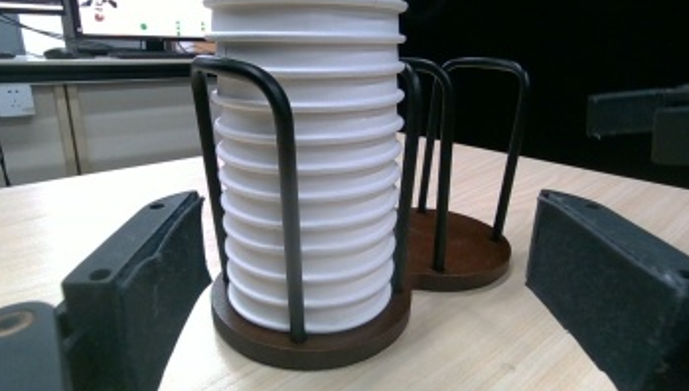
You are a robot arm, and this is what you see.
From the viewpoint of this photo, pixel (x=470, y=4) is 106 centimetres away.
From the viewpoint of this photo, pixel (x=609, y=36) is 79 centimetres away.
From the viewpoint of this photo, pixel (x=277, y=62) is 15 centimetres away.
From the viewpoint of this photo, pixel (x=178, y=97) is 144 centimetres away.
